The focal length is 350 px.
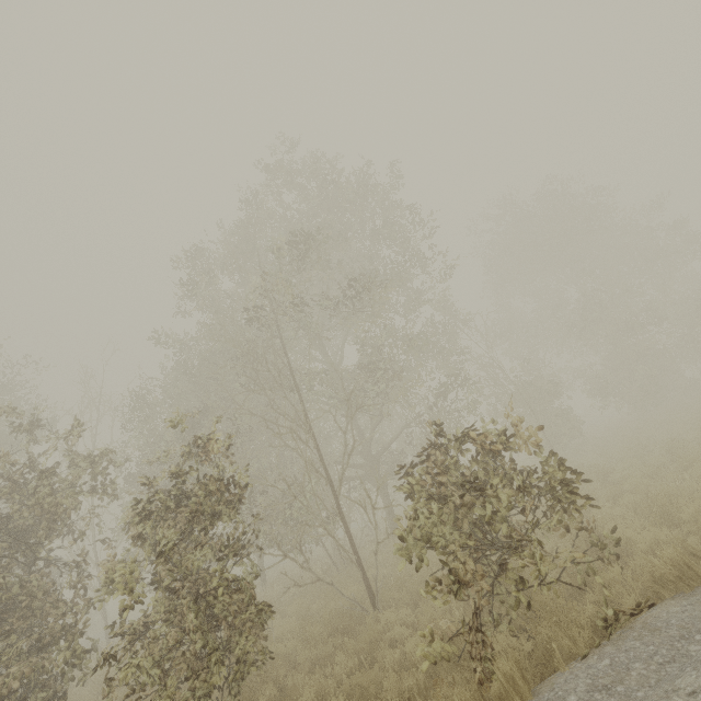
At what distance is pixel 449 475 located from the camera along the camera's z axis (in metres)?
5.89

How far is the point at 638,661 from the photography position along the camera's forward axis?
3445 millimetres

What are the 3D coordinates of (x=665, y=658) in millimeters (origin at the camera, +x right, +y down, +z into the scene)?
(3006, 2943, 3346)

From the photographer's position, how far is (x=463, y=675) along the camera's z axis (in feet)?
15.7

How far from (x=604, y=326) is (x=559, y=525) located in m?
21.7

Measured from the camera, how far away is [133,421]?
16.4m

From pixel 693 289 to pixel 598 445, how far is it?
53.4 feet

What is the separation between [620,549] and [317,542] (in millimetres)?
10210

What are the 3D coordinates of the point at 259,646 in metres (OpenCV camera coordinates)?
(-1.39, 4.51, 5.34)

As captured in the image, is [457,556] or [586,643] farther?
[457,556]

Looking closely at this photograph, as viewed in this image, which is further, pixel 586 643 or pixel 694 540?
pixel 694 540

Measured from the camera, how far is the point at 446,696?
448 centimetres

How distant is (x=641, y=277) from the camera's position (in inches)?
991

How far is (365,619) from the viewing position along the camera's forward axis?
26.4 feet

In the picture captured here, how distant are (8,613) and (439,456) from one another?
9.24 metres

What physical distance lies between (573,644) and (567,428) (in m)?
18.7

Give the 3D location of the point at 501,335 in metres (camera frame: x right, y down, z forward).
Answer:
(11.82, -1.16, 27.52)

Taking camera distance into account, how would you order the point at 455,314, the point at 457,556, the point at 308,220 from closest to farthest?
the point at 457,556 → the point at 308,220 → the point at 455,314

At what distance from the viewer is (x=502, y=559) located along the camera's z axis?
5.22m

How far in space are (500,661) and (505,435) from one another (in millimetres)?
2677

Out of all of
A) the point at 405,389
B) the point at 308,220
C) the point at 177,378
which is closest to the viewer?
the point at 405,389

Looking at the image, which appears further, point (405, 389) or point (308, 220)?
point (308, 220)

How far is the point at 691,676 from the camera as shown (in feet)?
9.50
